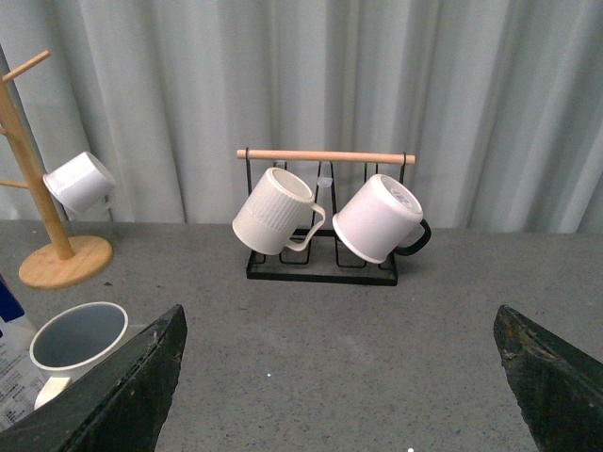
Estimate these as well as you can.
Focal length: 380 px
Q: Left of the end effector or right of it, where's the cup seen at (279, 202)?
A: left
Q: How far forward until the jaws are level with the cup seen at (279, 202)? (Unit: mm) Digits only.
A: 356
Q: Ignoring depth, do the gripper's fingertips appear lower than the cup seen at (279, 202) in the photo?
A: yes
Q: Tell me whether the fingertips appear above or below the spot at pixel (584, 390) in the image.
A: above
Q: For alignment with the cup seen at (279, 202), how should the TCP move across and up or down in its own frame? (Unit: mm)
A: left by 38 / down by 140
